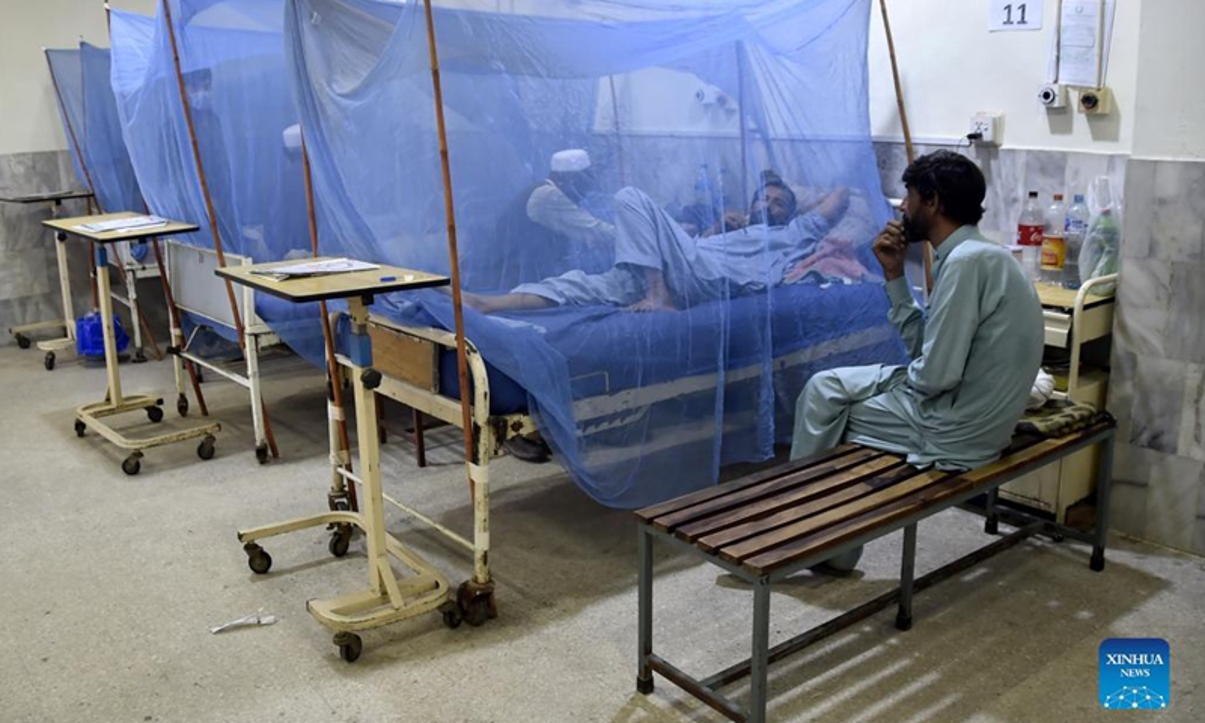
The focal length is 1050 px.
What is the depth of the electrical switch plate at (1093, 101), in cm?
354.1
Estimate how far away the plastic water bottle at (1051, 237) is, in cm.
365.2
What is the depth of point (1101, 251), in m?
3.45
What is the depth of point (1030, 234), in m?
3.75
